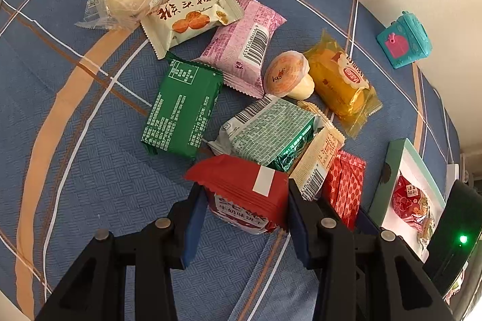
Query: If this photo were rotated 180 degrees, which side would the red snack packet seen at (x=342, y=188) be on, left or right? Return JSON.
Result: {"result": "left"}
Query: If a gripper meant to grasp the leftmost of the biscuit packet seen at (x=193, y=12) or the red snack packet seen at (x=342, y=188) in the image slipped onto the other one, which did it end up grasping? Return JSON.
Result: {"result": "the red snack packet"}
